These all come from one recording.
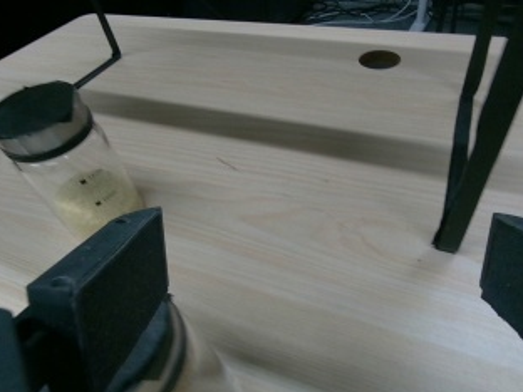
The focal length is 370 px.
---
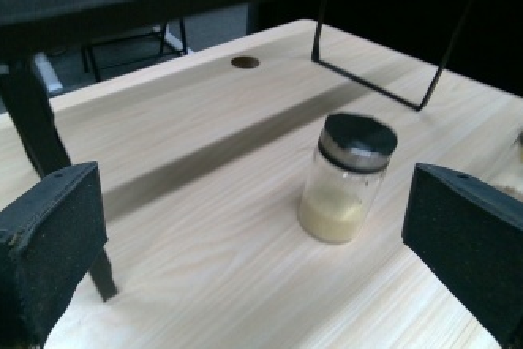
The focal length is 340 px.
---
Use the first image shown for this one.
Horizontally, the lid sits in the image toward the left.
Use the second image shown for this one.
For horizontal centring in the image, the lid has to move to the left.
